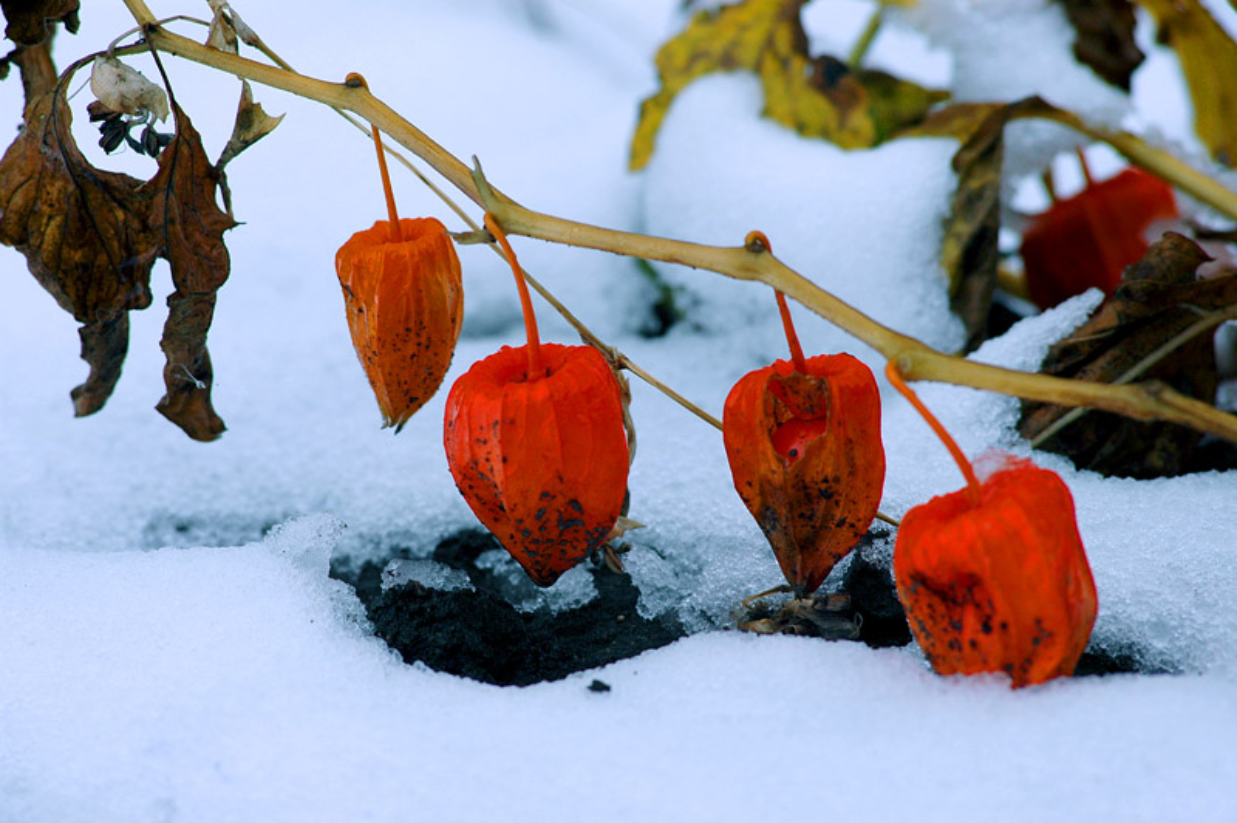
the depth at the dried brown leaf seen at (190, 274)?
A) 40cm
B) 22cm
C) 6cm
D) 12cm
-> A
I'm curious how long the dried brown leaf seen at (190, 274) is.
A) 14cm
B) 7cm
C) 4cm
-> B
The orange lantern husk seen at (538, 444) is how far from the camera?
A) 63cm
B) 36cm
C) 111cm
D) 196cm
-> B
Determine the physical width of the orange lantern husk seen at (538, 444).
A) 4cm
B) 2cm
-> A
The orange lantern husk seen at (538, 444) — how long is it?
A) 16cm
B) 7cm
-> B
